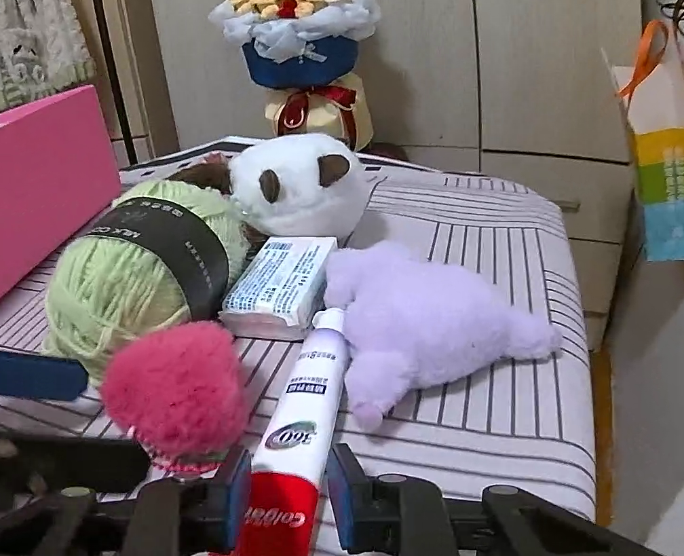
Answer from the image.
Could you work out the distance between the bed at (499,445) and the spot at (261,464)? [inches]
About 3.5 in.
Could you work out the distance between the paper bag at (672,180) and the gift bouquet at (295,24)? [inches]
About 22.8 in.
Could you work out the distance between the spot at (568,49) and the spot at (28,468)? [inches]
About 41.9 in.
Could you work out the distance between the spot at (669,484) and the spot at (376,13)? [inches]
About 33.9 in.
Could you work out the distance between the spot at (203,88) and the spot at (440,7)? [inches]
About 21.8 in.
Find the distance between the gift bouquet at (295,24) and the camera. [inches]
I'd say 28.5 in.
